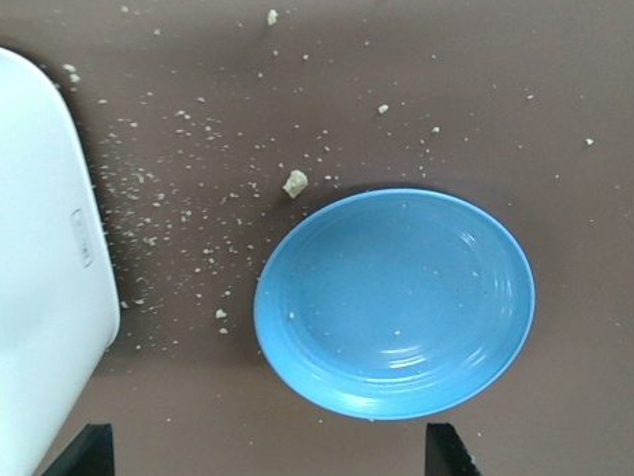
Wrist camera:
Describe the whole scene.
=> A shallow blue dish sits on a brown surface scattered with pale crumbs. Part of a smooth white object with a rounded corner is visible at the left edge. Two dark gripper tips show at the bottom of the picture.
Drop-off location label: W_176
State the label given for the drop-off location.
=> The drop-off location label is W_176.
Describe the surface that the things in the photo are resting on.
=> A plain brown surface
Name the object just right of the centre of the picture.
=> A shallow blue plate
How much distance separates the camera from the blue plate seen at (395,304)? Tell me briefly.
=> I'd say 0.394 metres.
